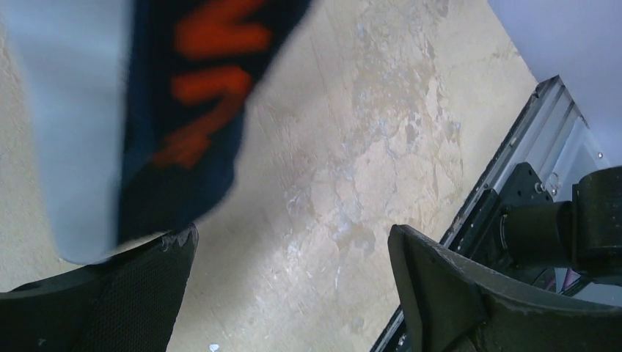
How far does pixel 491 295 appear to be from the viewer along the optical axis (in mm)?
74

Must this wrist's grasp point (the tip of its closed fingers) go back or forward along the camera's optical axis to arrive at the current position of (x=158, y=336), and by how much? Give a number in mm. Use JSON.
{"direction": "back", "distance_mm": 37}

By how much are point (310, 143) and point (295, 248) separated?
8.5cm

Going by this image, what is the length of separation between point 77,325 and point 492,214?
35.9cm

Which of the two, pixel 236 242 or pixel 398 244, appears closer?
pixel 398 244

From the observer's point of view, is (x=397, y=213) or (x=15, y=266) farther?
(x=397, y=213)

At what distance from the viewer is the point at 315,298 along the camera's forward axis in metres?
0.234

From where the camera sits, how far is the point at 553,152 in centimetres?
42.7

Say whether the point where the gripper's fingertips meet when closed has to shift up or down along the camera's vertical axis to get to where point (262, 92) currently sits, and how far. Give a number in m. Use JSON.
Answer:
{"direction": "up", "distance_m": 0.093}

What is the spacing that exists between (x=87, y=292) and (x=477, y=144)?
15.11 inches

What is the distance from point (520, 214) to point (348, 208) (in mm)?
187

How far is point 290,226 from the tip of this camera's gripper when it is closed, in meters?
0.089

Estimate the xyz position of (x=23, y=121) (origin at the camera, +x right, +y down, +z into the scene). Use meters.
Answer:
(-0.163, -0.032, 0.174)

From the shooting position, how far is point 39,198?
0.558ft

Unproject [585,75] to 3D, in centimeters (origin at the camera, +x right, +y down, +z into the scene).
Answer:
(38.7, -14.9, 44.7)

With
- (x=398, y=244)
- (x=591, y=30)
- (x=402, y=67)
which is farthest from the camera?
(x=591, y=30)

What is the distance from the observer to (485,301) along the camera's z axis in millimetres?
75

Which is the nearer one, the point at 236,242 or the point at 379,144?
the point at 236,242

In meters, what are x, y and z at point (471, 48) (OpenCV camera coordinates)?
(0.197, -0.166, 0.397)

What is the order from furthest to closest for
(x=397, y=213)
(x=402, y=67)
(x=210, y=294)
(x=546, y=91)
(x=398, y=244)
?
1. (x=546, y=91)
2. (x=402, y=67)
3. (x=397, y=213)
4. (x=210, y=294)
5. (x=398, y=244)

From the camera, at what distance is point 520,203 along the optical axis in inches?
14.14

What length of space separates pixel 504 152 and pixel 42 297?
0.434 metres

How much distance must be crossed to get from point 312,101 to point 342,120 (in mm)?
32

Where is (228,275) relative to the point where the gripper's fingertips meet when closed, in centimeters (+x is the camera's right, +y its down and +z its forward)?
(-5.0, 3.9, 6.0)

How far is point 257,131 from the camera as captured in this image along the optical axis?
238mm

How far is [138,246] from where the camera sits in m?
0.109

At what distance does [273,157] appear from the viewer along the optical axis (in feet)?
0.788
